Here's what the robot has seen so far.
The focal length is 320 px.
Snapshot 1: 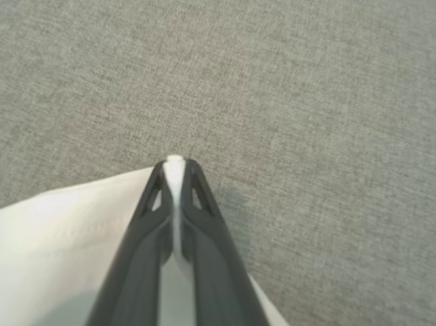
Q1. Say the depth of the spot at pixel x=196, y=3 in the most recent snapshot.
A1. 0.141 m.

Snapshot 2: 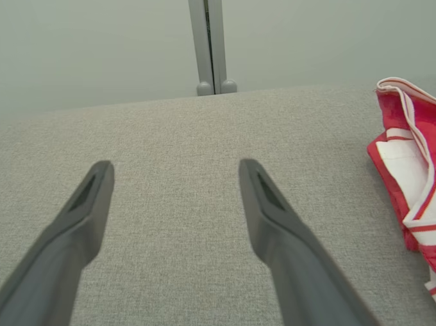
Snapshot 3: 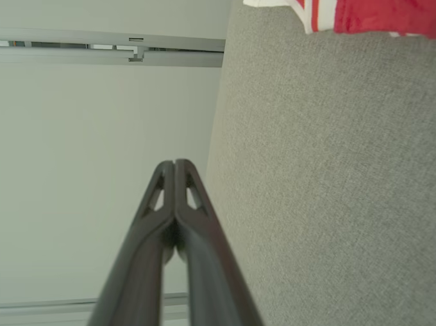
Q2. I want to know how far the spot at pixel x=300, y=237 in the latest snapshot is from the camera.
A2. 0.261 m.

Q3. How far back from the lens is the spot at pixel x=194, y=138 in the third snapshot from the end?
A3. 0.122 m.

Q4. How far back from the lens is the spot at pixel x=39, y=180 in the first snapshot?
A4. 0.107 m.

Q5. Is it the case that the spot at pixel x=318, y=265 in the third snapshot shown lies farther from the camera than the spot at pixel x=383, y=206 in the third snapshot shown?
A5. Yes.

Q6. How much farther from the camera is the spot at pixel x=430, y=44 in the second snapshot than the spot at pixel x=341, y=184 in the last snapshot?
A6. 0.560 m.

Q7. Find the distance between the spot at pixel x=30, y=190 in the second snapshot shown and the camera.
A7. 0.341 m.

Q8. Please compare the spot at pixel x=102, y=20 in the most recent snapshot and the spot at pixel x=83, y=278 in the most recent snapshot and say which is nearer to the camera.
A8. The spot at pixel x=102, y=20 in the most recent snapshot.

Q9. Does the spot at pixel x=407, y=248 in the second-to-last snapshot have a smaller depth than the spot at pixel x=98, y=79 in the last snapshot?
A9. Yes.

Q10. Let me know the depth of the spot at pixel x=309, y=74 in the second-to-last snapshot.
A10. 0.829 m.

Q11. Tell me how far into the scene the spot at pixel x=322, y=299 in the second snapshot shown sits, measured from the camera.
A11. 0.070 m.

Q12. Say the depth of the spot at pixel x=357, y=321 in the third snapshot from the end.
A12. 0.118 m.

